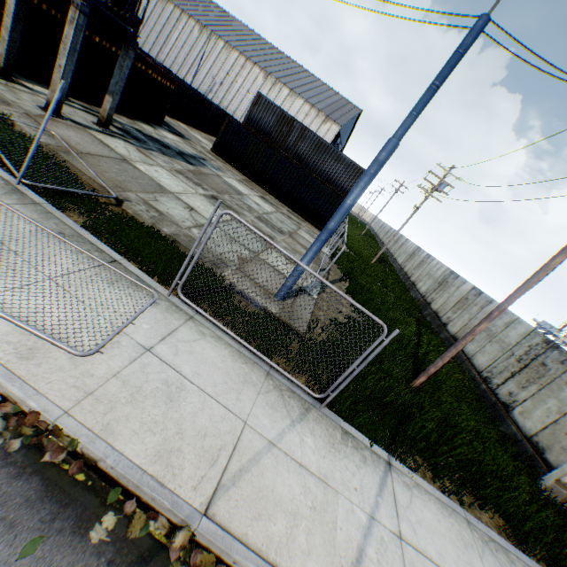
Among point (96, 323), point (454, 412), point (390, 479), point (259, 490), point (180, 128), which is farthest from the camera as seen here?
point (180, 128)

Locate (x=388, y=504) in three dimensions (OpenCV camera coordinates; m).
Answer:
(1.74, 3.66, 4.70)

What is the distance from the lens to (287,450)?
4.39 m

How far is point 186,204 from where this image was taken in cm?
1041

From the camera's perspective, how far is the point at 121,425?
332 centimetres

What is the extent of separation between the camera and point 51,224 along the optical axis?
5355 mm

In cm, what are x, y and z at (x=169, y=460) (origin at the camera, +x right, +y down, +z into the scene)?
(-133, 207, 332)

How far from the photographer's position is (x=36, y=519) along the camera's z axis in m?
2.52

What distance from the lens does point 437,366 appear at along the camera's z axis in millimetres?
8383

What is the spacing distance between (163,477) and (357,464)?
11.1 feet

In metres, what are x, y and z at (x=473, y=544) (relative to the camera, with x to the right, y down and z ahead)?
(3.42, 4.70, 5.11)

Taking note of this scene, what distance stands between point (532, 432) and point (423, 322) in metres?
7.81

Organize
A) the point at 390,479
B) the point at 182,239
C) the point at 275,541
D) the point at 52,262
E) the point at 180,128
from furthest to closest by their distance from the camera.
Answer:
1. the point at 180,128
2. the point at 182,239
3. the point at 390,479
4. the point at 52,262
5. the point at 275,541

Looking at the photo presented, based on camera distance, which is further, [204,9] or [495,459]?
[204,9]

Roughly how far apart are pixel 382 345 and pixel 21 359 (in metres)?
5.05

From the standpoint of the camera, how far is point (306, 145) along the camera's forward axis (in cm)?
2436

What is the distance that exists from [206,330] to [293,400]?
2.13 m

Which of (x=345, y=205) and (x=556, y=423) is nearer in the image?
(x=345, y=205)

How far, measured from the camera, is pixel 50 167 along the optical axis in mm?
7160

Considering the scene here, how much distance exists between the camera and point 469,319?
15742 mm

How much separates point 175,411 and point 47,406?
1403mm

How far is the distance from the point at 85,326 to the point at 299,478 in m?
3.79
